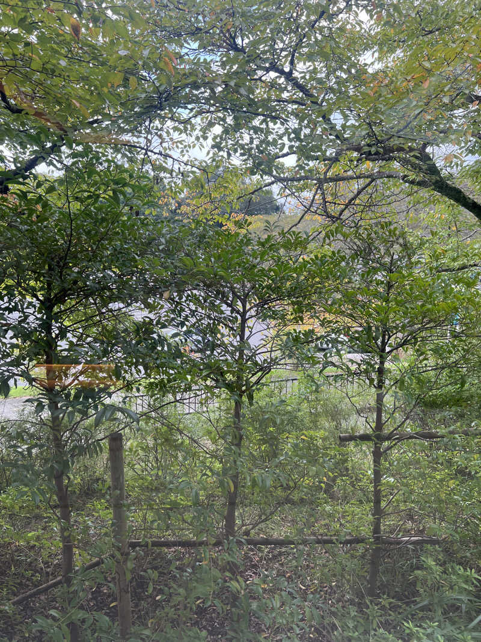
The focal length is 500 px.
Q1. How much depth separates the thin tree trunk seen at x=59, y=458 from the point at x=342, y=336? Say it as you would aloud.
A1. Two feet.

Q2. What's the spatial distance between the wooden stake seen at x=120, y=530 and the tree seen at x=236, y=322? Say it as you would aloud.
A2. Four feet.

Q3. Could you check if the tree seen at x=236, y=322 is closer to the camera than 5 feet?
A3. No.

Q4. Is the camera closer to the point at x=389, y=508 than to the wooden stake seen at x=120, y=530?
A4. No.

Q5. depth from camera for the point at x=134, y=493
Say it as you would aloud.
A5. Nine feet.

Q6. camera to the point at x=189, y=538 distance pls
Say it as you would aloud.
A6. Nine feet.

Q7. Between the point at x=389, y=508 and the point at x=189, y=538, what's the distance? Say it as you would aloud.
A7. Four feet.

